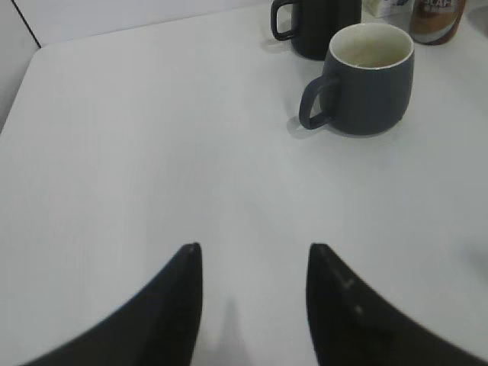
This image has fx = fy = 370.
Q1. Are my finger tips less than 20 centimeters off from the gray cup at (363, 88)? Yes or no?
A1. no

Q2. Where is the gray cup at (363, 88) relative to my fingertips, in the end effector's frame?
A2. 10.5 centimeters to the right, 2.3 centimeters up and 25.0 centimeters forward

